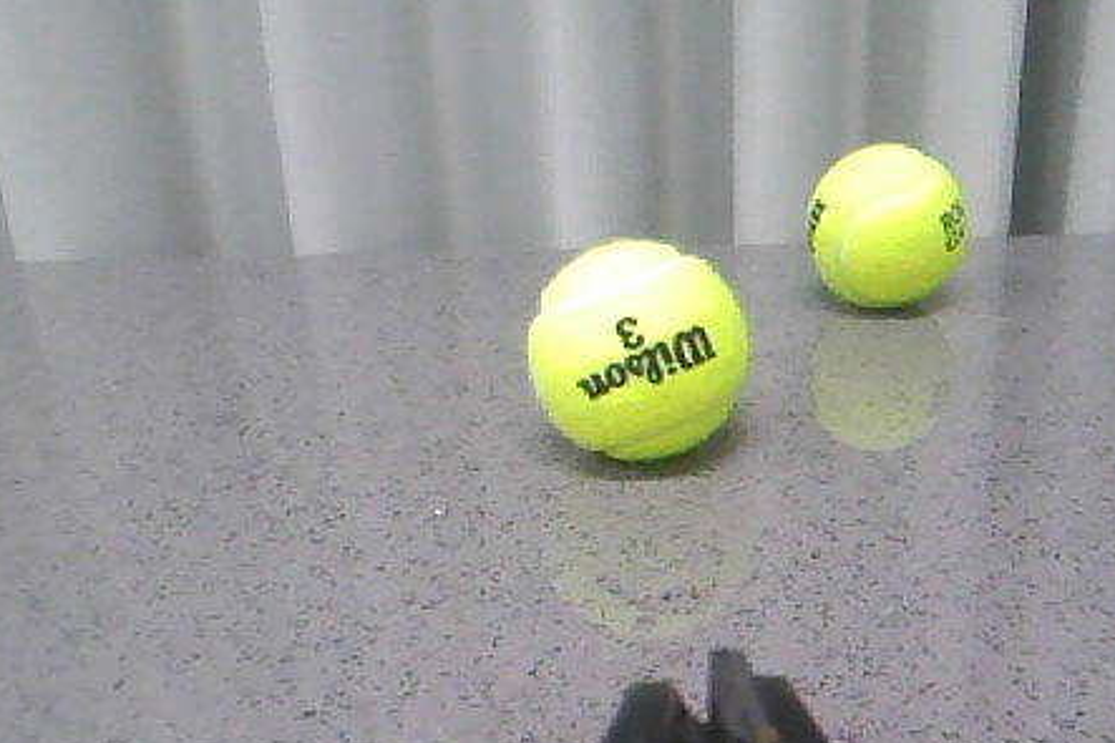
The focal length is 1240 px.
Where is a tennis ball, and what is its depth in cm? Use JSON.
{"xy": [640, 333], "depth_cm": 35.0}
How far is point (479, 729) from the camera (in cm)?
26.0
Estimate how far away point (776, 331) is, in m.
0.51
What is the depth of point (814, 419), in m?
0.42
